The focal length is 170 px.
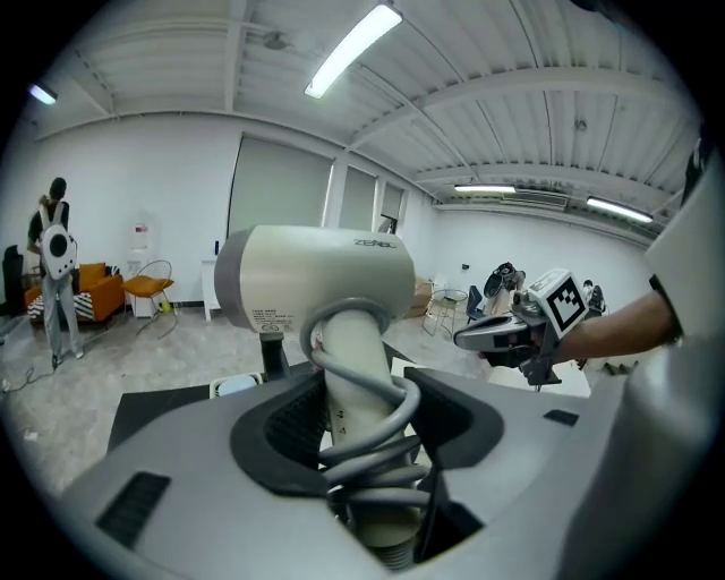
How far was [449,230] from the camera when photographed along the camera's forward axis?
4.209 meters

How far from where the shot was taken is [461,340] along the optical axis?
0.217m

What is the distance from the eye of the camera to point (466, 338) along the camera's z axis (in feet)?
0.694

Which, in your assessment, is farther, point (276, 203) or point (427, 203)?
point (427, 203)

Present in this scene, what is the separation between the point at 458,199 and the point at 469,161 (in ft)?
5.880

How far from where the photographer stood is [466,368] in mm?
1673

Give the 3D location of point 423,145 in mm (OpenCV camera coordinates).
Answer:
(968, -2303, 2167)

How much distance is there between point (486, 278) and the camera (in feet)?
11.646

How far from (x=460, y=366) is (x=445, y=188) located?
3.935m

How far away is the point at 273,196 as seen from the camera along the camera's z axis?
2.211 metres

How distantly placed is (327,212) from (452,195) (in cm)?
336.4

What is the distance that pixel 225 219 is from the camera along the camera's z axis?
6.171 ft

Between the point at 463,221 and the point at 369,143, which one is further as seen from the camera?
the point at 463,221

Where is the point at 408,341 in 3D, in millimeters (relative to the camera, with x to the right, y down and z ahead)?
(594, 685, 2120)

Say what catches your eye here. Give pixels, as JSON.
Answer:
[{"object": "grey cord", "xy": [368, 453]}]

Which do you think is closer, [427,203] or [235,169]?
[235,169]

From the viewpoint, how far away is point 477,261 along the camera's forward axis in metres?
3.700

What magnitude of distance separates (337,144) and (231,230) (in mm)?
2201
